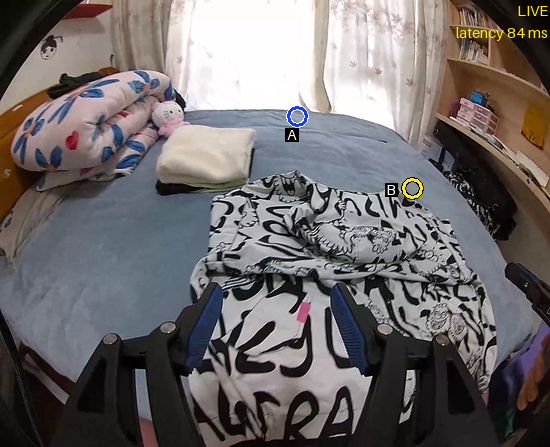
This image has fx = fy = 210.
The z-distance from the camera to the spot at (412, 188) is 622 mm.
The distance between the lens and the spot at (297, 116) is 1089 mm.
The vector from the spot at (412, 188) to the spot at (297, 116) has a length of 781 mm.
